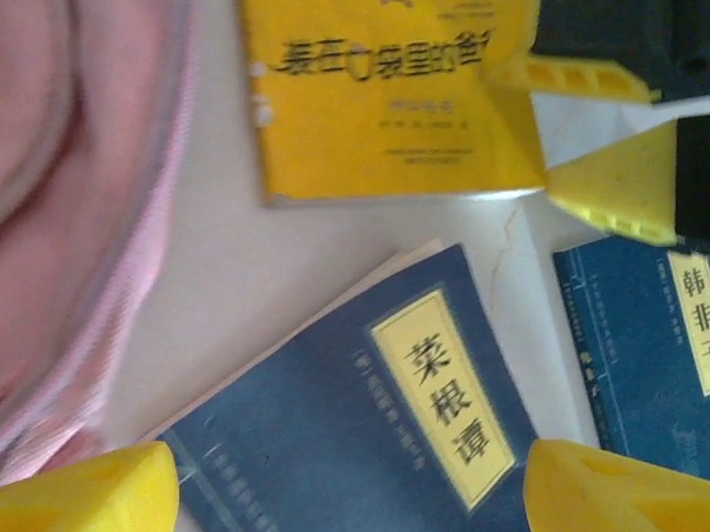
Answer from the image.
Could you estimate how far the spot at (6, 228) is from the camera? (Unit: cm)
12.9 cm
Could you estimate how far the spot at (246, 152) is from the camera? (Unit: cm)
20.8 cm
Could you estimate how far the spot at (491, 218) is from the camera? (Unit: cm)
27.3 cm
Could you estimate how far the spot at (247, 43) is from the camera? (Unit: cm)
21.0 cm
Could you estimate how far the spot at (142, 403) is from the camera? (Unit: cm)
17.5 cm
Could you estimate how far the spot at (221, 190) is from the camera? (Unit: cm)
20.0 cm
